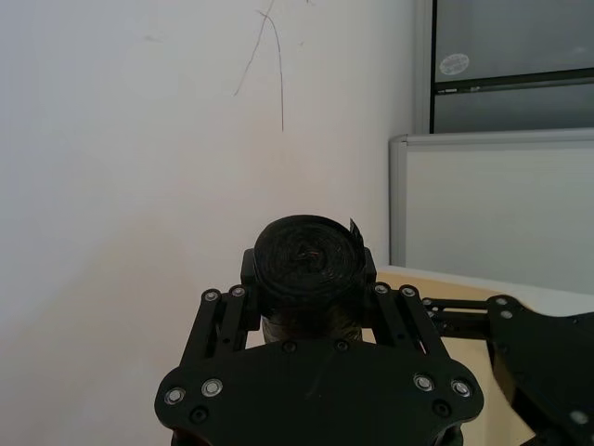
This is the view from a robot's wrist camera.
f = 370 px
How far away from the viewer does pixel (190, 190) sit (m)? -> 0.283
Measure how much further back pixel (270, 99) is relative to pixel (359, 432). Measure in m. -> 0.283
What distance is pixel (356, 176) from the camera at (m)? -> 0.659
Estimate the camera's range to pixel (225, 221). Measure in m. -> 0.327
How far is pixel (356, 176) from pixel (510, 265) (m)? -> 0.472
